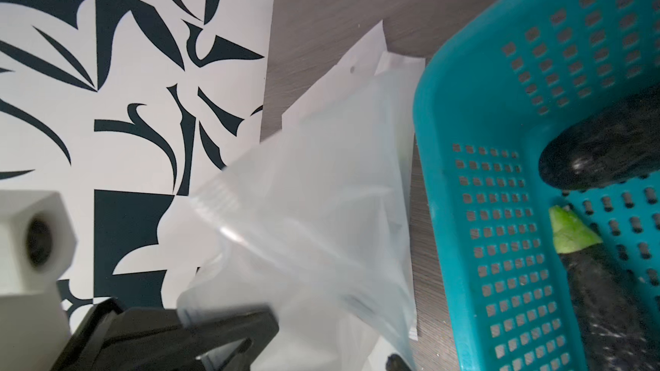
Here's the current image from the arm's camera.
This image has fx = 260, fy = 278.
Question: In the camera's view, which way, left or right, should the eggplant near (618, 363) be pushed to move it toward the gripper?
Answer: left

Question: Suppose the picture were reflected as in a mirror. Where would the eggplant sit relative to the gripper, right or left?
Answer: left

